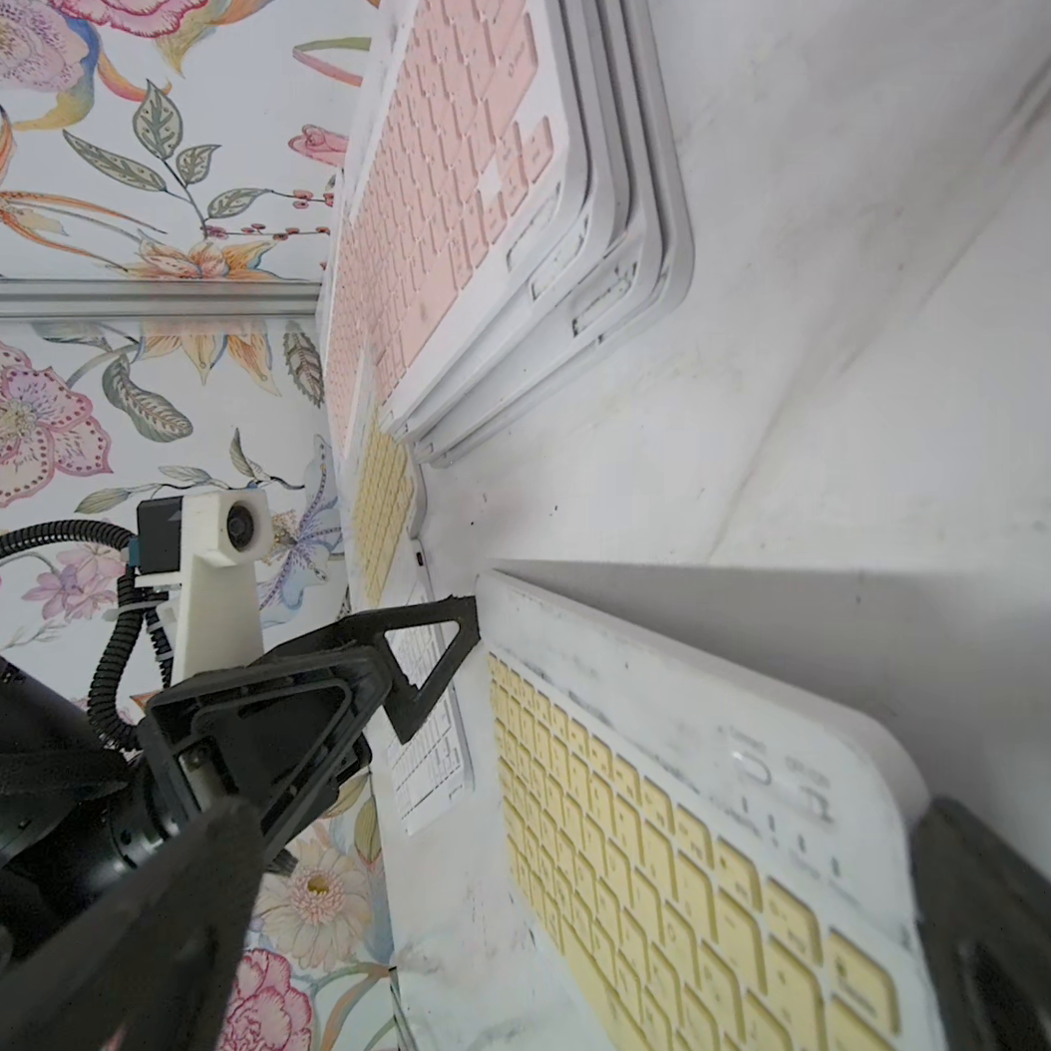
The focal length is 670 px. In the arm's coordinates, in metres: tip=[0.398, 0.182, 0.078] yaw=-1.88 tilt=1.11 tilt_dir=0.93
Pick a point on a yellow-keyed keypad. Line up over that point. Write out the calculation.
Yellow-keyed keypad: pixel (730, 988)
Spot straight below the gripper: (794, 766)
Offset right in the picture ≈ -0.016 m
Offset up in the picture ≈ -0.055 m
Picture right, in the arm's axes = (cos(yaw), sin(yaw)) = (cos(-1.88), sin(-1.88)) = (-0.304, -0.953)
Picture up, in the arm's axes = (-sin(yaw), cos(yaw)) = (0.953, -0.304)
Move = offset right × picture right + offset up × picture up = -0.016 × (-0.304, -0.953) + (-0.055) × (0.953, -0.304) = (-0.048, 0.032) m
New position = tip + move = (0.398, 0.182) + (-0.048, 0.032) = (0.350, 0.214) m
Distance to move = √((-0.048)² + 0.032²) = 0.058 m
Lined up to begin with (within 0.02 m)? 0.058 ≥ 0.02, so no
